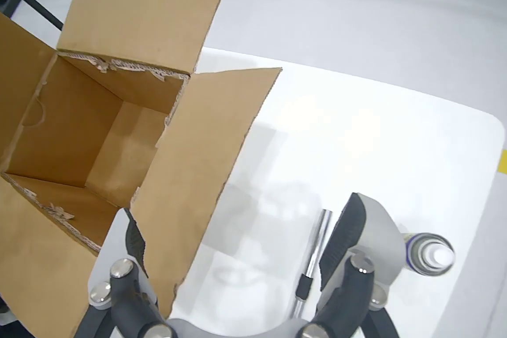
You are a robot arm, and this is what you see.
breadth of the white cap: 2.7cm
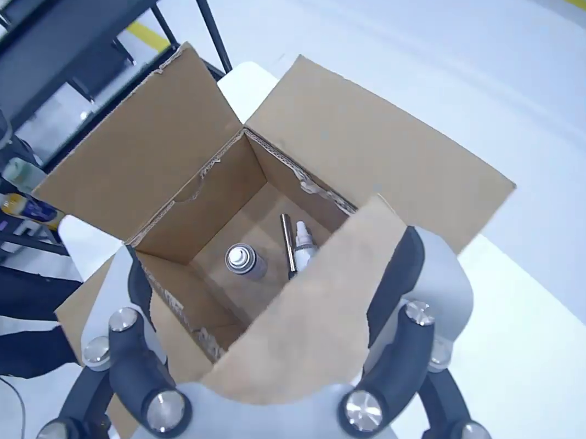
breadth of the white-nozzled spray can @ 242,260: 4.7cm
